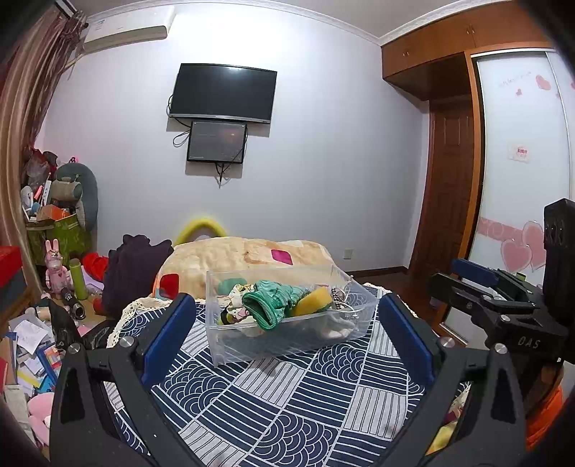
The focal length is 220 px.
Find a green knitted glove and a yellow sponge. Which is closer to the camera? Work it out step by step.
Green knitted glove: at (268, 305), depth ≈ 25.1 cm
Yellow sponge: at (313, 305), depth ≈ 28.4 cm
Compare the depths: 25.1 < 28.4
Closer: green knitted glove
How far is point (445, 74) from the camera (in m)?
1.13
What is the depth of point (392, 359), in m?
0.27
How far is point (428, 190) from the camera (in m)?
1.98
